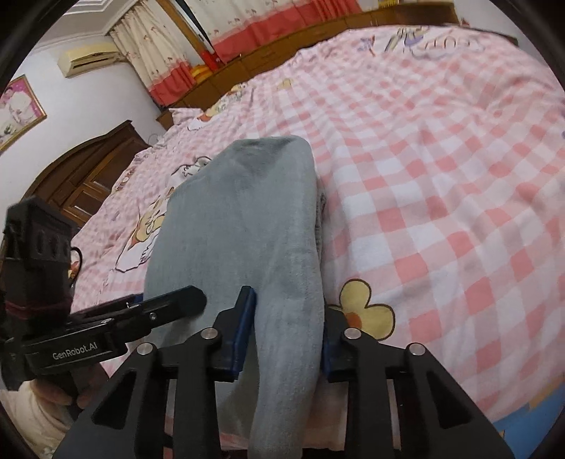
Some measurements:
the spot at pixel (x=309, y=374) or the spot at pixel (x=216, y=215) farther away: The spot at pixel (x=216, y=215)
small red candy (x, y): Not visible
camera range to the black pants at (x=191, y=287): Can't see any black pants
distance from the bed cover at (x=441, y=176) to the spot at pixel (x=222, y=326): 6.8 in
